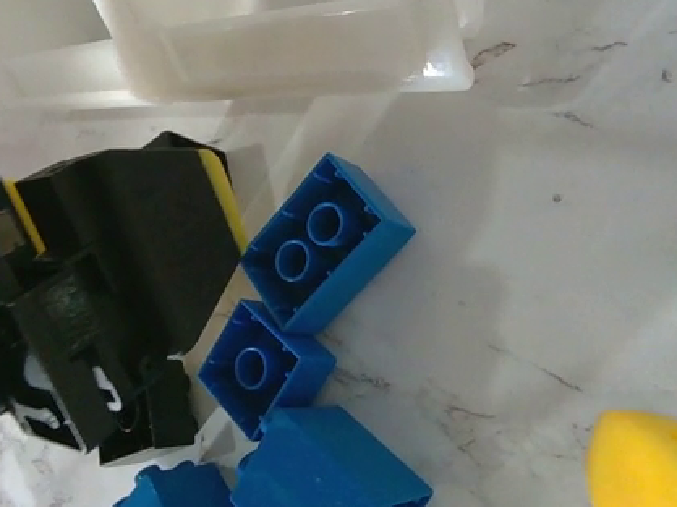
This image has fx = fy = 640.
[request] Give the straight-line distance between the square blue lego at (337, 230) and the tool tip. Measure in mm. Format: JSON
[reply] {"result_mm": 102}
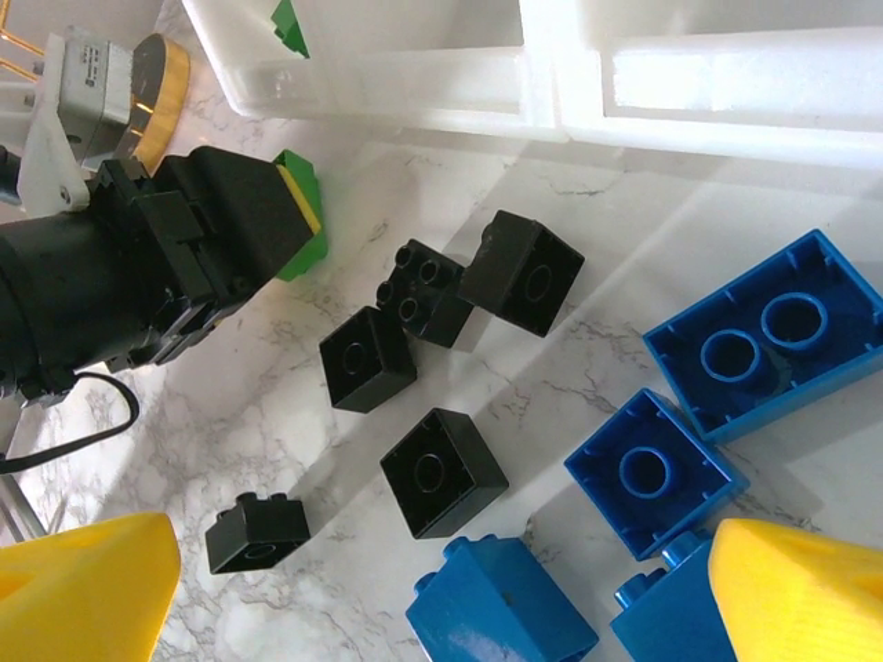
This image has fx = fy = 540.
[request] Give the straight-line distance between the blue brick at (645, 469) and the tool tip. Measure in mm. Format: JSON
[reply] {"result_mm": 74}
